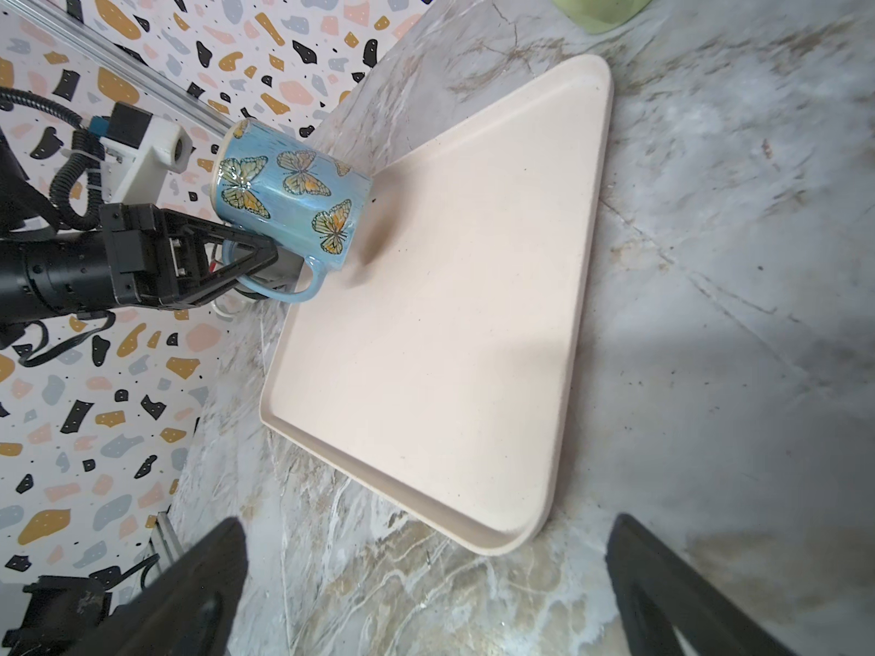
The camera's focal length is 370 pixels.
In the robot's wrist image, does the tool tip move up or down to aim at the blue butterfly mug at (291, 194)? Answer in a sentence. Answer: Go up.
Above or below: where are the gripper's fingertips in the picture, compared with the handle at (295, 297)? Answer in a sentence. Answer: In the picture, the gripper's fingertips are below the handle at (295, 297).
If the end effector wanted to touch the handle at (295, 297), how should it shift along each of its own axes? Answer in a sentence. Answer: Move the gripper 126mm left, 42mm down and 253mm forward.
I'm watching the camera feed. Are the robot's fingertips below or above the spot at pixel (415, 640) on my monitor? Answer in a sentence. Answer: The robot's fingertips appear above the spot at pixel (415, 640) in the photo.
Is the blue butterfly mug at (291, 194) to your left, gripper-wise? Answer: Yes.
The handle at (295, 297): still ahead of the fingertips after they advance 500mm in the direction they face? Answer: No.
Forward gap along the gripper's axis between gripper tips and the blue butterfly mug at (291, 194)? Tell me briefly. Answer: Around 240mm forward.
